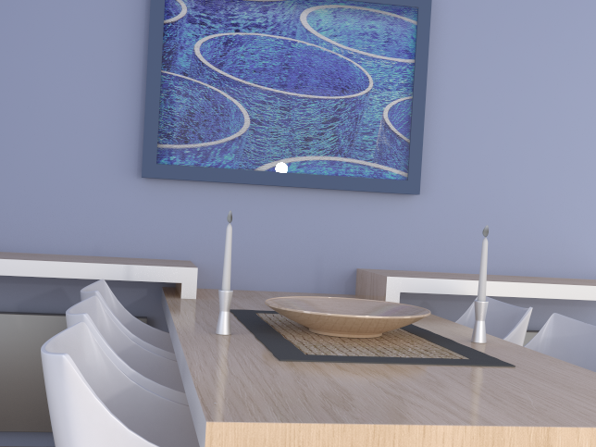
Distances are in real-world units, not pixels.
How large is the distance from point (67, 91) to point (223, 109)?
2.22 feet

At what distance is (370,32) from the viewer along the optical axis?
12.1ft

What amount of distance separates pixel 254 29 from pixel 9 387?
1.86 m

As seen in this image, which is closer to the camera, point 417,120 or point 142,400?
point 142,400

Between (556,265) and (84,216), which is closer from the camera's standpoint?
(84,216)

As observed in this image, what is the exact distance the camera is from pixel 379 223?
12.5 ft

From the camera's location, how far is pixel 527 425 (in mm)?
1429

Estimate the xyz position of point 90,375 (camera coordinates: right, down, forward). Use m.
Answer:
(-0.47, 0.34, 1.84)

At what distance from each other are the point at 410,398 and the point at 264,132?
2186 millimetres

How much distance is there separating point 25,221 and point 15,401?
2.50ft

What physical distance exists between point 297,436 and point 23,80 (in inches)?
103

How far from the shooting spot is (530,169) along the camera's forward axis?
12.9 feet

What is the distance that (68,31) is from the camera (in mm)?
3512

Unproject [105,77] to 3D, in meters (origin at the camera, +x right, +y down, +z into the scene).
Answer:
(-0.84, -0.63, 3.55)

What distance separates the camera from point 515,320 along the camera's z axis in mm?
3086

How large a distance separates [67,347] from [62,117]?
1.96 meters

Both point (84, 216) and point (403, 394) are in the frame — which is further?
point (84, 216)

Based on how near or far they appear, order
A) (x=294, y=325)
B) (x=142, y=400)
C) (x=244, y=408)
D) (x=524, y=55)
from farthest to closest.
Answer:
1. (x=524, y=55)
2. (x=294, y=325)
3. (x=142, y=400)
4. (x=244, y=408)

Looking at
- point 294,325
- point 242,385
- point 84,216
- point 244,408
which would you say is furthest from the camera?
point 84,216

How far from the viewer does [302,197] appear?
372 cm

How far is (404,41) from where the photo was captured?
3.73 metres

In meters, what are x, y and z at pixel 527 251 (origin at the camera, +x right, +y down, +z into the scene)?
(1.09, 0.13, 3.94)

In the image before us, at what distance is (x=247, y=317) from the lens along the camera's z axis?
266 cm
